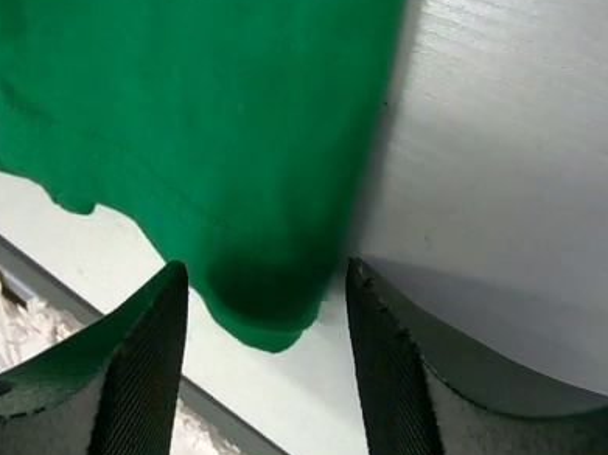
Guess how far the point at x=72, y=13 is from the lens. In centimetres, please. 15.9 cm.
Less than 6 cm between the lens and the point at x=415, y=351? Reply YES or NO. NO.
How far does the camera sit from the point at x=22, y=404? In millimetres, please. 64 mm.
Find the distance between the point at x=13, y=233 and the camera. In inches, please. 10.1 in.
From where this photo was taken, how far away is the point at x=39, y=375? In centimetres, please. 8.0 cm.
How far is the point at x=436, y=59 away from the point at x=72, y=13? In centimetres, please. 10.2 cm.
